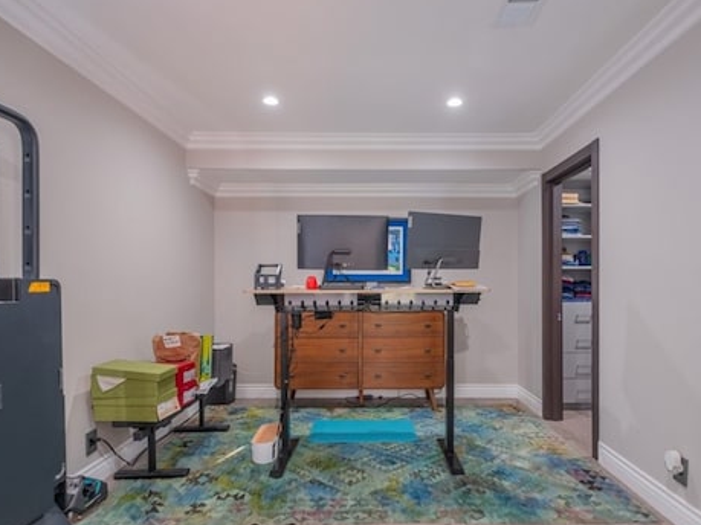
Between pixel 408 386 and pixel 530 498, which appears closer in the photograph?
pixel 530 498

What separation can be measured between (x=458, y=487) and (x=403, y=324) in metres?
1.70

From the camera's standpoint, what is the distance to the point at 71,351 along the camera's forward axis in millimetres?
2374

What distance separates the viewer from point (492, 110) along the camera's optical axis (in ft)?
9.51

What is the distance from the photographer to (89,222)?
101 inches

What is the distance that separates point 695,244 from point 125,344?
11.6 ft

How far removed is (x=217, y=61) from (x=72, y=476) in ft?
8.57

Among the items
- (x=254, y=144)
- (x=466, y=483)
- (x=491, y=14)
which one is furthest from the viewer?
(x=254, y=144)

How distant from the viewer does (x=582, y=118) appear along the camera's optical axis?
267 centimetres

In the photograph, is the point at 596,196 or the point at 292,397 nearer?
the point at 596,196

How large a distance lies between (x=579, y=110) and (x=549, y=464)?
2599 mm

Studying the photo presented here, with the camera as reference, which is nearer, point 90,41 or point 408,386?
point 90,41

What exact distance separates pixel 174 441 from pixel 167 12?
2939 mm

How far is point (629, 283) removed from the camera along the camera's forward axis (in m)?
2.11

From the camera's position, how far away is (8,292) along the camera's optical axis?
5.63ft

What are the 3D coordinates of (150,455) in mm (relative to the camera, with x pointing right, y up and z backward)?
(-1271, -1269, -2544)

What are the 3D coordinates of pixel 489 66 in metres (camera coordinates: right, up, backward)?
(0.90, 1.23, -2.33)

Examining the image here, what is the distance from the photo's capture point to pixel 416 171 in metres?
3.56

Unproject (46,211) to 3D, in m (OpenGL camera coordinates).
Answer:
(-1.61, 0.26, -2.27)

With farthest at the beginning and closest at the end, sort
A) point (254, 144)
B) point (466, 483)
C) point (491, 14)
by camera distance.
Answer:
1. point (254, 144)
2. point (466, 483)
3. point (491, 14)

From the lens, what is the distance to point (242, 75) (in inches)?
104

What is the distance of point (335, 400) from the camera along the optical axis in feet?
13.2

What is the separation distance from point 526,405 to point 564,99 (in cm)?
290
